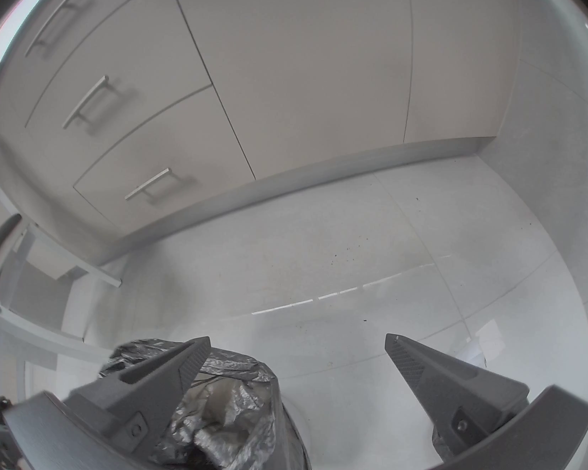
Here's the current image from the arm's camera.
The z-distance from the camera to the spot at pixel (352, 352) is 0.274 meters.
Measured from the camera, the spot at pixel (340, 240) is 0.412 meters away.
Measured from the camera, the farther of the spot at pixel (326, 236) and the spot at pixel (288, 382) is the spot at pixel (326, 236).
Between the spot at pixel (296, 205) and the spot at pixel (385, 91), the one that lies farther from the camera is the spot at pixel (296, 205).
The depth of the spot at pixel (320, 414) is 0.222 meters.
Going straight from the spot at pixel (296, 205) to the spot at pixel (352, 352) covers 0.377 meters.
